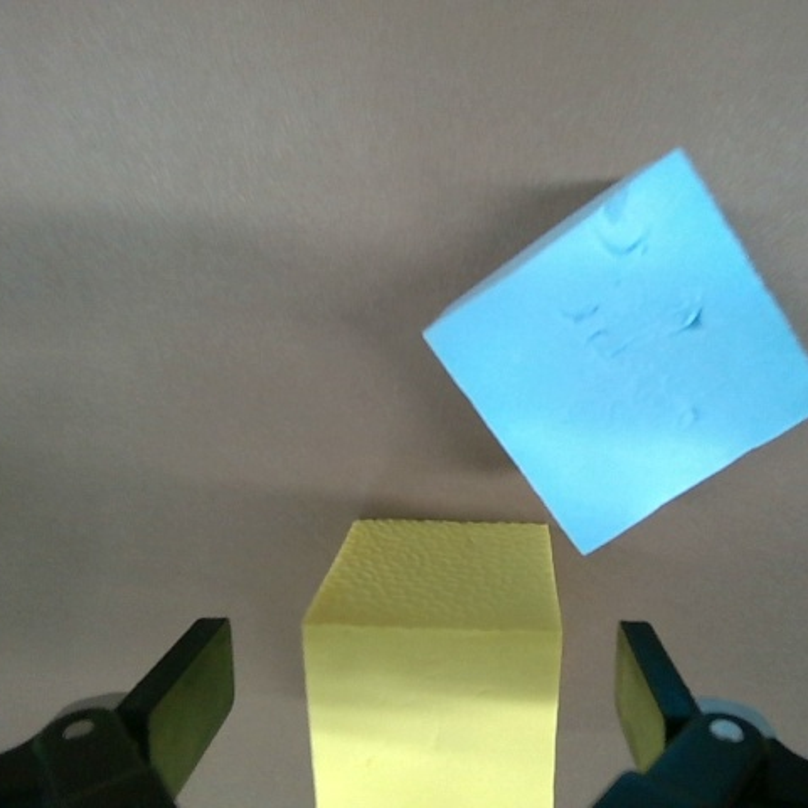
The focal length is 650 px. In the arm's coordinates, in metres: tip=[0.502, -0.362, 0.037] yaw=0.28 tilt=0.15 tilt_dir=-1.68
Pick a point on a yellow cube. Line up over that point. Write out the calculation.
Yellow cube: at (435, 665)
Spot straight below the gripper: (423, 657)
Error right in the picture: about 0.004 m
Error up in the picture: about 0.007 m
Picture right, in the arm's axes = (cos(yaw), sin(yaw)) = (cos(0.28), sin(0.28)) = (0.961, 0.276)
Picture up, in the arm's axes = (-sin(yaw), cos(yaw)) = (-0.276, 0.961)
Move = error right * picture right + error up * picture up = 0.004 * (0.961, 0.276) + 0.007 * (-0.276, 0.961) = (0.002, 0.008) m
Target = tip + move = (0.502, -0.362) + (0.002, 0.008) = (0.504, -0.354) m
Distance to move = sqrt(0.002^2 + 0.008^2) = 0.008 m
Lined up already (within 0.02 m)? 0.008 < 0.02, so yes
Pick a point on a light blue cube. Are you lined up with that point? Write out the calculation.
Light blue cube: at (627, 371)
Spot straight below the gripper: (423, 657)
Error right in the picture: about 0.045 m
Error up in the picture: about 0.076 m
Picture right, in the arm's axes = (cos(yaw), sin(yaw)) = (cos(0.28), sin(0.28)) = (0.961, 0.276)
Picture up, in the arm's axes = (-sin(yaw), cos(yaw)) = (-0.276, 0.961)
Move = error right * picture right + error up * picture up = 0.045 * (0.961, 0.276) + 0.076 * (-0.276, 0.961) = (0.022, 0.085) m
Target = tip + move = (0.502, -0.362) + (0.022, 0.085) = (0.524, -0.277) m
Distance to move = sqrt(0.022^2 + 0.085^2) = 0.088 m
Lined up (within 0.02 m)? 0.088 >= 0.02, so no
